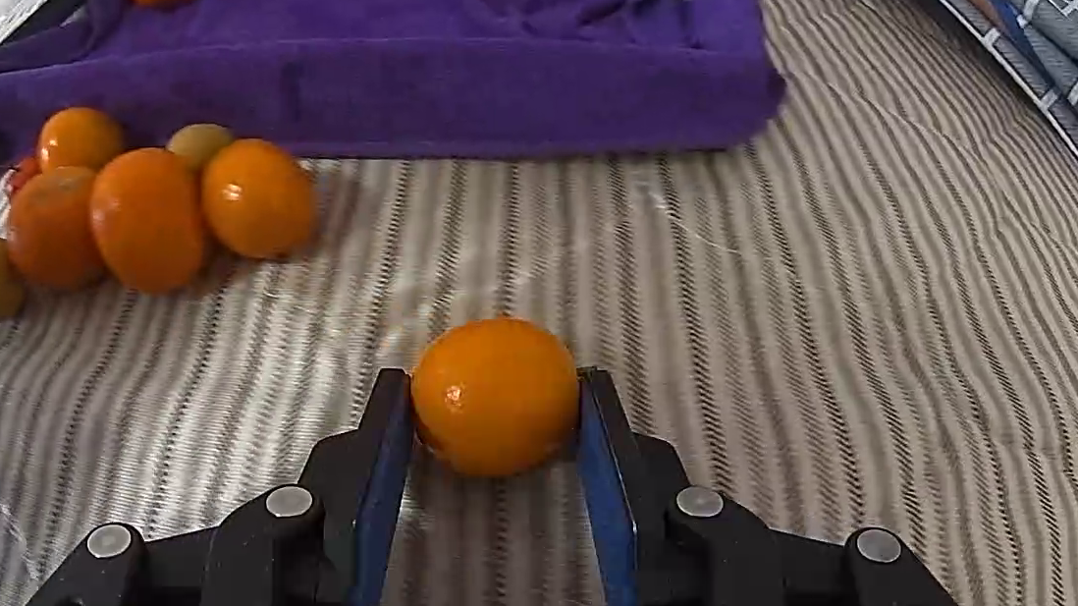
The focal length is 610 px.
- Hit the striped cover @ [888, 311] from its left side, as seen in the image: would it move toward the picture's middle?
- no
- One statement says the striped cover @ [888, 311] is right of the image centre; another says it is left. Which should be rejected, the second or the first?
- the second
